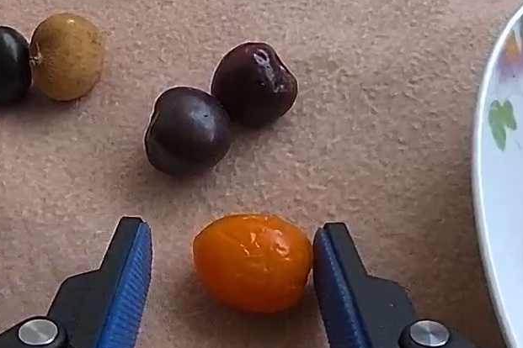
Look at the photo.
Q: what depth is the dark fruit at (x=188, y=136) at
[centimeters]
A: 13.8
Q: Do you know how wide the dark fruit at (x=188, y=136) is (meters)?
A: 0.023
